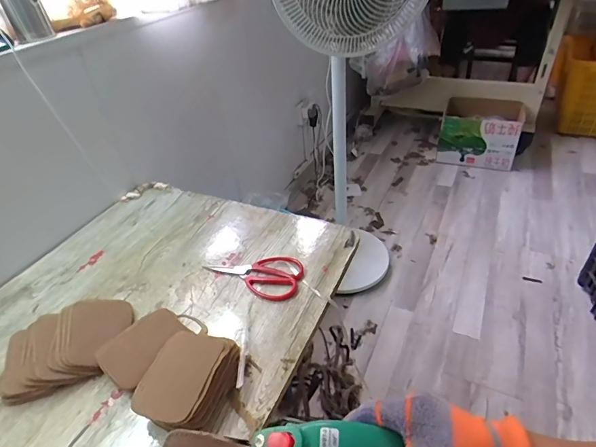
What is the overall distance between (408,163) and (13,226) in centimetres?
181.8

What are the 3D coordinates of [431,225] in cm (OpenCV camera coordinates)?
(57.4, 1.0, 164.9)

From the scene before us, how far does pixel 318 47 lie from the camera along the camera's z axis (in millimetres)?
907

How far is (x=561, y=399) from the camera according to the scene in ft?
3.437

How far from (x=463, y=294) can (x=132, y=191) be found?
1.124 meters

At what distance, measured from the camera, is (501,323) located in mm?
1242

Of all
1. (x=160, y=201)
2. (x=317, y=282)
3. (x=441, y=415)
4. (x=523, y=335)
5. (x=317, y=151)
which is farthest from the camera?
(x=317, y=151)

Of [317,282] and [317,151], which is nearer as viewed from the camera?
[317,282]

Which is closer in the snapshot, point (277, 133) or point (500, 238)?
point (500, 238)

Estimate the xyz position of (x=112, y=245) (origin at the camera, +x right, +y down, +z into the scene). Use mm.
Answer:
(-409, 49, 843)

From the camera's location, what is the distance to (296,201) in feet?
6.269

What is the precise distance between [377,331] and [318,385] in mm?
273

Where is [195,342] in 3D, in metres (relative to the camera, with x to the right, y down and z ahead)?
(-0.148, 0.171, 0.552)

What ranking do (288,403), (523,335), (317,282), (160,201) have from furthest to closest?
1. (523,335)
2. (288,403)
3. (160,201)
4. (317,282)

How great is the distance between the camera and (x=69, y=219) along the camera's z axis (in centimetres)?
86.6

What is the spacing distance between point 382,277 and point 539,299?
53.3 centimetres

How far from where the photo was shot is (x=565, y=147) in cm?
208.1

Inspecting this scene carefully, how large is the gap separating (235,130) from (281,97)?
0.286 metres

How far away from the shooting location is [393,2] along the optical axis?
0.903 meters

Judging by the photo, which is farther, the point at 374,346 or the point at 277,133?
the point at 277,133

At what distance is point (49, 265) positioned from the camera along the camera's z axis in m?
0.800

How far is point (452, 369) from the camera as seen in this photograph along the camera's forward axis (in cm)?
112.0

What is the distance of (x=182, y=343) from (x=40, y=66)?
2.043ft
